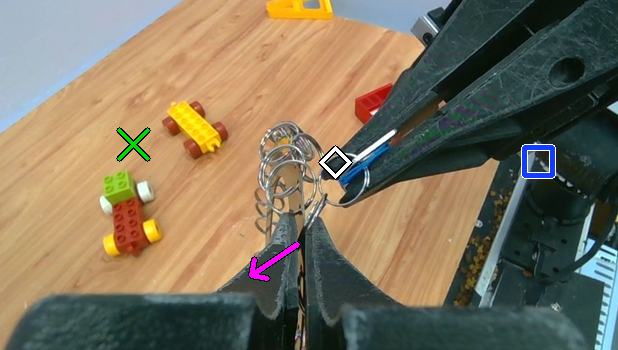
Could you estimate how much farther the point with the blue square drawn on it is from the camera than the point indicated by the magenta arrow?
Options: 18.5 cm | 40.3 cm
40.3 cm
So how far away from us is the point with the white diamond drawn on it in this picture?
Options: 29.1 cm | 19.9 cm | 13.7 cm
13.7 cm
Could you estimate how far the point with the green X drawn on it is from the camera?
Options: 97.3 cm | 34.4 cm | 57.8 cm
57.8 cm
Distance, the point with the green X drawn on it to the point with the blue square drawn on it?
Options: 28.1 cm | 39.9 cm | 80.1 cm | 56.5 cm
56.5 cm
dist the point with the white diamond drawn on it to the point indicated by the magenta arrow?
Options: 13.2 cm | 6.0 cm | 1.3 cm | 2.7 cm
6.0 cm
